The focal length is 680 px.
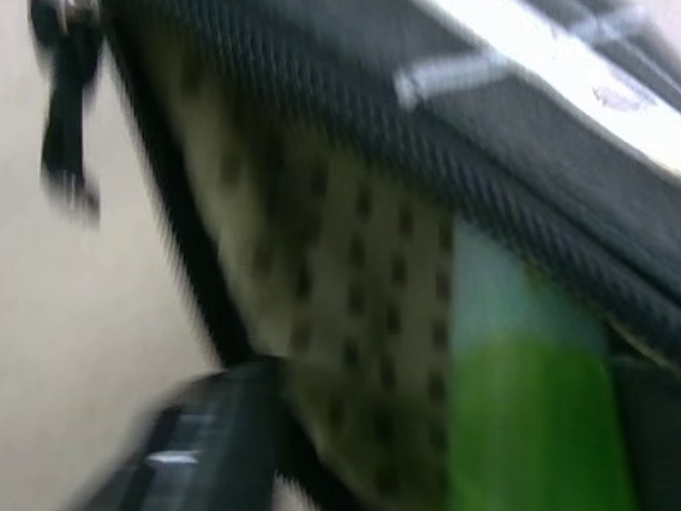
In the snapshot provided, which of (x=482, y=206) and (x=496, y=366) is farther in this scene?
(x=496, y=366)

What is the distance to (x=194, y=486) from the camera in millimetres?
66

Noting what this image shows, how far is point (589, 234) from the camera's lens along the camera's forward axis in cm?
6.7

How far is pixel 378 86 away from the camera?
0.07 metres

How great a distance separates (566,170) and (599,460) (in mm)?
39

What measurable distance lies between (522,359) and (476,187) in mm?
33

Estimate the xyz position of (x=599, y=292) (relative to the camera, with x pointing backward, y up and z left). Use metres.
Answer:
(-0.066, -0.004, -0.026)

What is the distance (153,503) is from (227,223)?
0.07 metres

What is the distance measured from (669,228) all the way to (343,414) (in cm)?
5.8

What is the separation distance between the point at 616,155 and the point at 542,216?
23mm

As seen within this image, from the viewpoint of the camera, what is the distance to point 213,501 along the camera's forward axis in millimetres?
66

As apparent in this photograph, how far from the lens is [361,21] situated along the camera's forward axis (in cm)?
7.8

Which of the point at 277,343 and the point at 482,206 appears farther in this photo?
the point at 277,343

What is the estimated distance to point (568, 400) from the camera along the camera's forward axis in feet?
0.28

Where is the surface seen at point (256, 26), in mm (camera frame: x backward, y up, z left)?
(-74, 24, 9)

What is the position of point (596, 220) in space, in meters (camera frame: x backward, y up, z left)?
(-0.069, 0.004, -0.026)

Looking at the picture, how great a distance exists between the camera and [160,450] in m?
0.07

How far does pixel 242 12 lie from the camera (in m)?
0.07

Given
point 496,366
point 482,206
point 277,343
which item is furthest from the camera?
point 277,343

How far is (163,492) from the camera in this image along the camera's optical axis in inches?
2.57

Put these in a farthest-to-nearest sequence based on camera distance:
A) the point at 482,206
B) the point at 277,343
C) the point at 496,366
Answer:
the point at 277,343 → the point at 496,366 → the point at 482,206
